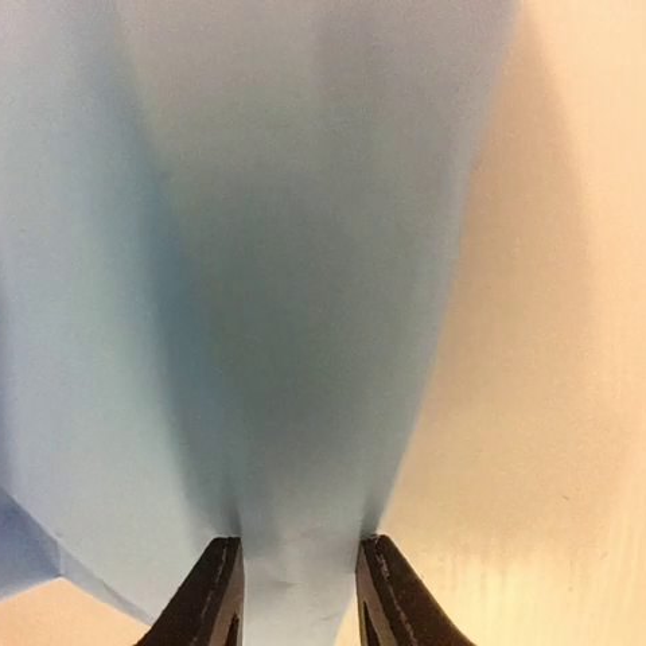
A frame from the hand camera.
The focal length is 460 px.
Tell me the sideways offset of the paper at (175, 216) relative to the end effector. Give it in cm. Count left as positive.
3.5
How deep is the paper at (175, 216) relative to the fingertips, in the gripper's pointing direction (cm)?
5.9
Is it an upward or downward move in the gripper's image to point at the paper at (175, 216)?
up
